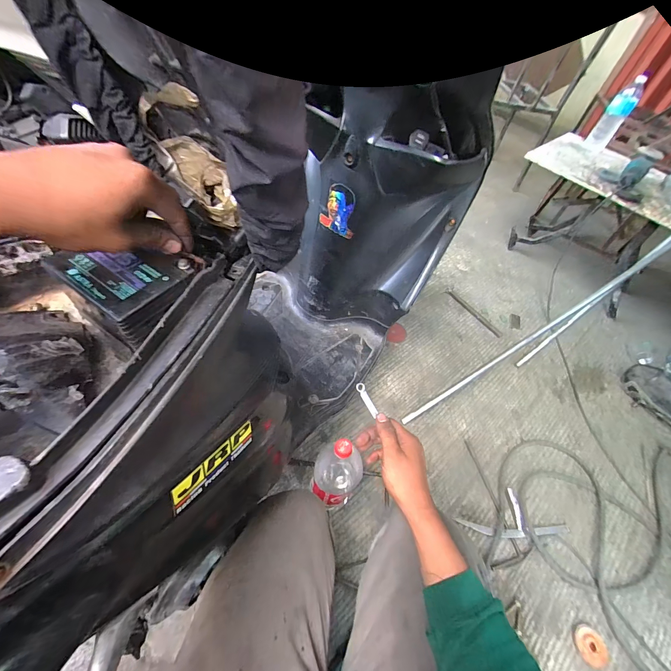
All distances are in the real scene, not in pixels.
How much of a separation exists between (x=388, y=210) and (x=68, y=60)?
48.4 cm

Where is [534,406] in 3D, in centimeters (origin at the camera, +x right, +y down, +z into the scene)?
(67.1, 24.1, 107.2)

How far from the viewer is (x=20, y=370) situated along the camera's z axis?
270 millimetres

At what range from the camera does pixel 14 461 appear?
0.619 feet

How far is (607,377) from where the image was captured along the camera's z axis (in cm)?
117.5

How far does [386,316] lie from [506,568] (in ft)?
2.217

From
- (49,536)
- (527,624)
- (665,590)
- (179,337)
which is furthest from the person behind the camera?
(665,590)

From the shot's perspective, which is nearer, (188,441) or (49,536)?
(49,536)

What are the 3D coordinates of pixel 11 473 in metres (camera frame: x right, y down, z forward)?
(-0.189, 0.080, 0.185)

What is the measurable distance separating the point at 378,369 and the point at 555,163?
3.602 feet

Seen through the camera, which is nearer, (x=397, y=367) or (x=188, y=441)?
(x=188, y=441)

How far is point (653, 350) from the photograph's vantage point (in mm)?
1279

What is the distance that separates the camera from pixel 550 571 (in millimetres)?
773

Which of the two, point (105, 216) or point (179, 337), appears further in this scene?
point (179, 337)

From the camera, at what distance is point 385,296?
752 mm

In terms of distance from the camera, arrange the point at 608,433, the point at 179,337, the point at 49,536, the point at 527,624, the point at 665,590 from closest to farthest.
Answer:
1. the point at 49,536
2. the point at 179,337
3. the point at 527,624
4. the point at 665,590
5. the point at 608,433

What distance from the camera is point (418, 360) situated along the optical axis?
1.138 metres

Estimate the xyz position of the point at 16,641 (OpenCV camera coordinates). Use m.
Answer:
(-0.190, 0.182, 0.189)

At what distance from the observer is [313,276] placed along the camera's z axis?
0.770 metres

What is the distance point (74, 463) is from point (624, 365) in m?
1.579

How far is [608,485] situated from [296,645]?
1.010 m

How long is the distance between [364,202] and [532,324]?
104.4 centimetres

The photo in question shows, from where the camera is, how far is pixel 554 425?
1.035 metres
